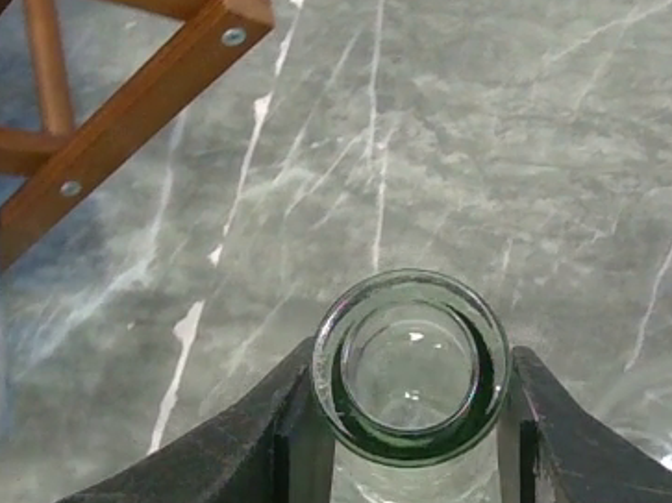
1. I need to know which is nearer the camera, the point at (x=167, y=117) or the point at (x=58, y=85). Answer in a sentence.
Of the point at (x=58, y=85) and the point at (x=167, y=117), the one nearer the lens is the point at (x=167, y=117).
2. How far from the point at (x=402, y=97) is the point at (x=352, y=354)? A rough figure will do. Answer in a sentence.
The point at (x=352, y=354) and the point at (x=402, y=97) are 12 in apart.
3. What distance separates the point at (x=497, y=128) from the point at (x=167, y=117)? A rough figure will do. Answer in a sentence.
Taking depth into account, the point at (x=497, y=128) and the point at (x=167, y=117) are 8 in apart.
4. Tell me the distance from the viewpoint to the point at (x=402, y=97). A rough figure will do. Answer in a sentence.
The point at (x=402, y=97) lies at roughly 17 in from the camera.
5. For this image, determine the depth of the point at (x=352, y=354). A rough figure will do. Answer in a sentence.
Looking through the camera, the point at (x=352, y=354) is about 5 in away.
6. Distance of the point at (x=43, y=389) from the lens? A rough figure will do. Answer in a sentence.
The estimated depth of the point at (x=43, y=389) from the camera is 15 in.
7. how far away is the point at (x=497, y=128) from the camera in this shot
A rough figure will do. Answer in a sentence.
Along the camera's viewing axis, the point at (x=497, y=128) is 16 in out.
